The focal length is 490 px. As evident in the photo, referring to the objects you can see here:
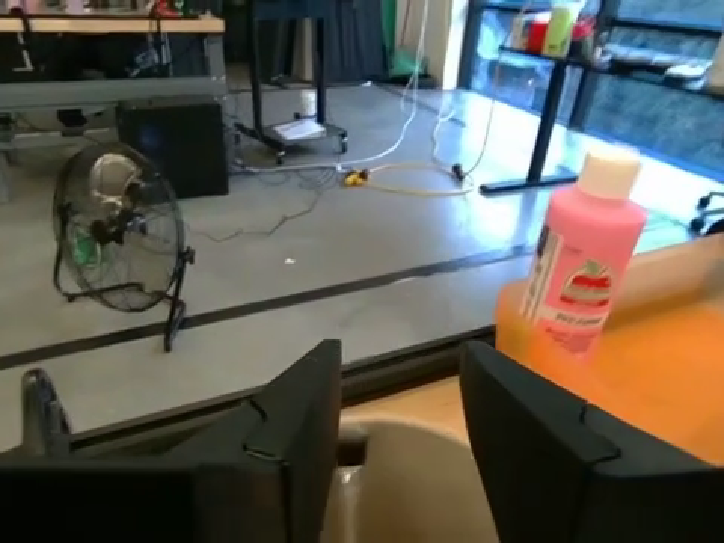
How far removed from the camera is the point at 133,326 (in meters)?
1.670

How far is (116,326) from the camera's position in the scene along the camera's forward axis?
1.666 metres

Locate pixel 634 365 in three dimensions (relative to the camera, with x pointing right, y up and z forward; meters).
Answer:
(0.202, -0.070, 0.362)

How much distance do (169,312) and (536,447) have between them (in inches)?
66.06

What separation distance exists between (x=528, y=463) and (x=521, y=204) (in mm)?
2835

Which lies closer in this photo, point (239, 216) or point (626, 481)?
point (626, 481)

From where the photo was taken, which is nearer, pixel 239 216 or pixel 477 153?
pixel 239 216

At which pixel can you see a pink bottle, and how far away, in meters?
[584,257], 0.266 meters

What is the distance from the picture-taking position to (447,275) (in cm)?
206.1

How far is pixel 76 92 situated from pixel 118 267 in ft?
3.931

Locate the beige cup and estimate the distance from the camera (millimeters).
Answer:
(411,475), 149 millimeters

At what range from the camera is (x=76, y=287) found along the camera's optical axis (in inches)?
71.80

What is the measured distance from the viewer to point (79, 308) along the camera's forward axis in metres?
1.738

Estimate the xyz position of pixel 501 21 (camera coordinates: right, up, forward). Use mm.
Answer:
(1244, 2228, 4374)

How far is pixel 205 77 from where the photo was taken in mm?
2566

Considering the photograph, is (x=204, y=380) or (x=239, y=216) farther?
(x=239, y=216)

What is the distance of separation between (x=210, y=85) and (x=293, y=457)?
9.102ft

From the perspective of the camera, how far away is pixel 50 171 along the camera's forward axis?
2.796 metres

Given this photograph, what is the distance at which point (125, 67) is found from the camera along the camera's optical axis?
246.9cm
